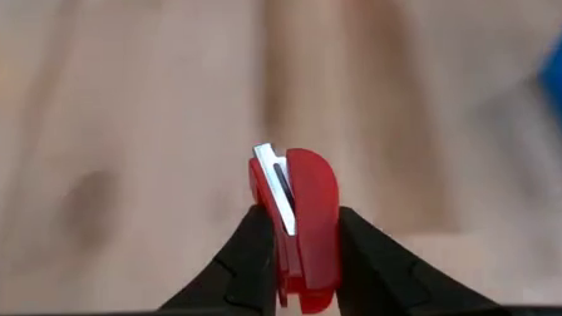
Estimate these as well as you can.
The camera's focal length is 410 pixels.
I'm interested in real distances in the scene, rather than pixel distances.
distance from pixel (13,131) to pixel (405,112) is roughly one hundred seventy-eight millimetres
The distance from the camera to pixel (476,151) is one hundred ninety-seven millimetres.
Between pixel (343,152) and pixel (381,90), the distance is forty-five millimetres.
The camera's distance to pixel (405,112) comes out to two hundred two millimetres.
